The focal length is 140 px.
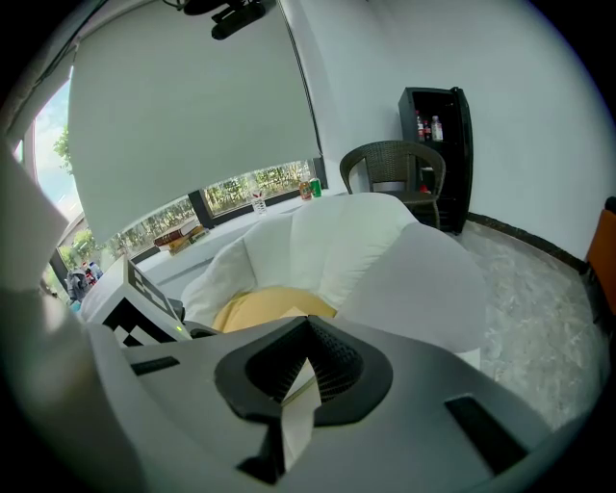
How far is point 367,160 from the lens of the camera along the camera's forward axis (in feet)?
2.558

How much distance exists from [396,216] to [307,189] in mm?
626

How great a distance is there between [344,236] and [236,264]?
0.425 m

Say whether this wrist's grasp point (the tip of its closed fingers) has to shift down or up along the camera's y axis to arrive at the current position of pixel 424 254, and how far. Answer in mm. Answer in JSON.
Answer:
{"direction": "up", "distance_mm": 37}

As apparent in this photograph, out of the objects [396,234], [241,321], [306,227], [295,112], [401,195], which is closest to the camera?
[396,234]

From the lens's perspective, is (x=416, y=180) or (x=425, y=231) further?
(x=416, y=180)

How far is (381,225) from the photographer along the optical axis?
33.9 cm

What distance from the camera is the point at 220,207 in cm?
91.0

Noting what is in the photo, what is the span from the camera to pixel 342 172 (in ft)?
2.295

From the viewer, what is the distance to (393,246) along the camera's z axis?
0.975 ft

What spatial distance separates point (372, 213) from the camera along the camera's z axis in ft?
1.219

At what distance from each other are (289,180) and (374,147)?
2.228ft

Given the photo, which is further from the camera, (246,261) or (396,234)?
(246,261)

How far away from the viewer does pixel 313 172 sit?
111.0cm

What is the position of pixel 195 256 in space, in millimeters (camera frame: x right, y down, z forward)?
(-558, 54, 614)

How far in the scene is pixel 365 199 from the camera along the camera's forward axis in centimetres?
41.5

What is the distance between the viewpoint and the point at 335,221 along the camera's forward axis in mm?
477

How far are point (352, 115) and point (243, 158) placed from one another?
0.733m

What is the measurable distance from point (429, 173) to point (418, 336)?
119.7cm

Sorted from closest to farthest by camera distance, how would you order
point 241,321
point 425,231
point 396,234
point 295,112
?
point 425,231
point 396,234
point 241,321
point 295,112

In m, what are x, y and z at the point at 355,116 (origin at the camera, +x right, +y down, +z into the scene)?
(0.302, -0.833, 0.725)

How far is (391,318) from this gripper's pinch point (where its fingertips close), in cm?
18.3

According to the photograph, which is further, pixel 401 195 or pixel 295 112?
pixel 295 112

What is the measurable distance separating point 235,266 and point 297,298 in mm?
296

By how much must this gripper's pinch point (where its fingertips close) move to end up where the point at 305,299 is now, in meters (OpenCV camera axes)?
(-0.002, 0.107, 0.305)

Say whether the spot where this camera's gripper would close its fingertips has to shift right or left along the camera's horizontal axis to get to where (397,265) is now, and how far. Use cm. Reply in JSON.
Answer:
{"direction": "right", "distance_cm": 18.1}

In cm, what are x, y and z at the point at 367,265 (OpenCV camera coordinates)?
(14.2, 4.8, 33.6)
